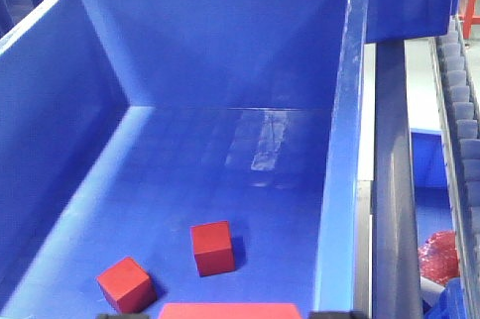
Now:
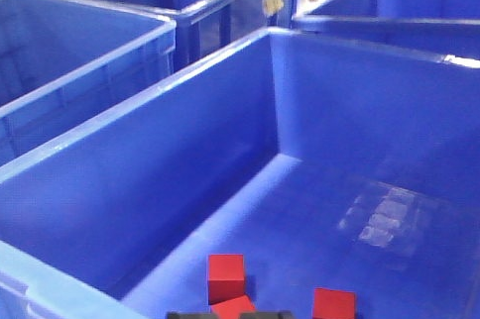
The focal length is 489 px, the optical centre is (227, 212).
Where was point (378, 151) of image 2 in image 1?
[220, 78]
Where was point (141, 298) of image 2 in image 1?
[28, 293]
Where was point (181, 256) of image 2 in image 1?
[59, 238]
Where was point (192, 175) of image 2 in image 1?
[43, 155]
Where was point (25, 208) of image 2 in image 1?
out of view
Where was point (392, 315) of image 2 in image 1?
[267, 228]
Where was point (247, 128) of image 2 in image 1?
[87, 90]
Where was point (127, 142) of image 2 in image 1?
out of view
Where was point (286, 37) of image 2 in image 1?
out of view
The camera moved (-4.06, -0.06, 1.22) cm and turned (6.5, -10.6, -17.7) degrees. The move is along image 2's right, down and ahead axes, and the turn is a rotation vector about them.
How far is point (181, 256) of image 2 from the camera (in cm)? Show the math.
Match in image 1: (59, 238)
Lens distortion: small
With the camera's turn undone = (59, 238) rotated by (-6.5, 10.6, 17.7) degrees = (145, 254)
Disparity in x = 145 - 181 = -36 px
Pixels from centre = 145 - 227 = -82 px
Depth = (focal length * move right - pixels from centre * move ahead) / disparity = (489 * (-4.06) - (-82) * 1.22) / (-36) = (-1985.34 - (-100.04)) / (-36) = -1885.3 / (-36) = 52.4 cm
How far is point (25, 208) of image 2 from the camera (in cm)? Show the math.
Match in image 1: out of view, so can't triangulate
Depth by eye ≈ 37.3 cm
